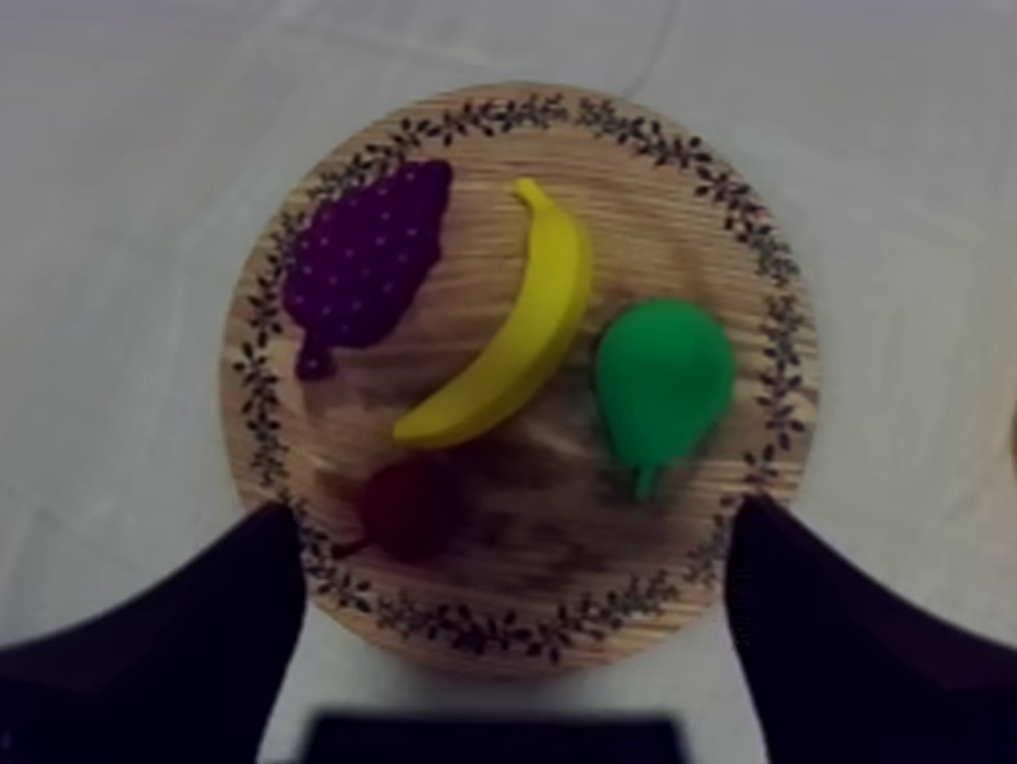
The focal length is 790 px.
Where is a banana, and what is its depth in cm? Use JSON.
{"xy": [498, 383], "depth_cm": 36.0}
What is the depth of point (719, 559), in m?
0.365
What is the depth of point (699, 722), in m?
0.362
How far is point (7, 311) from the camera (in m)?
0.414
